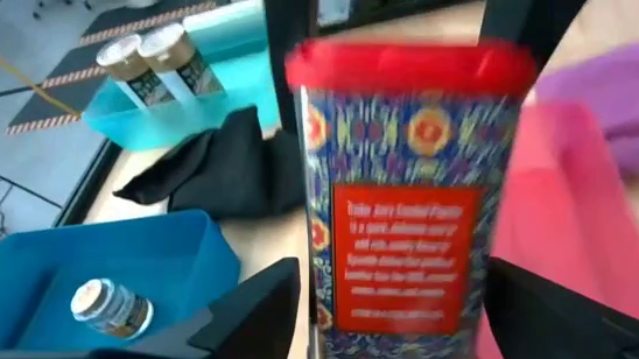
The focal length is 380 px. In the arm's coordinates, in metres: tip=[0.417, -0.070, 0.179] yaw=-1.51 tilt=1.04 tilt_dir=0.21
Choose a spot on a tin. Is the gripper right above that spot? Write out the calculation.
Tin: at (402, 222)
Going straight down, the gripper lands at: (387, 278)
Error right in the image ≈ 0.009 m
Error up in the image ≈ -0.005 m (measured parallel to the ground, though from here the point appears above the landing spot)
Image right, in the arm's axes = (cos(yaw), sin(yaw)) = (cos(-1.51), sin(-1.51)) = (0.061, -0.998)
Image up, in the arm's axes = (-sin(yaw), cos(yaw)) = (0.998, 0.061)
Move = error right · image right + error up · image up = 0.009 · (0.061, -0.998) + (-0.005) · (0.998, 0.061) = (-0.004, -0.009) m
Target = tip + move = (0.417, -0.070) + (-0.004, -0.009) = (0.413, -0.079) m
Length of the move = √((-0.004)² + (-0.009)²) = 0.010 m
Lined up (within 0.02 m)? 0.010 < 0.02, so yes
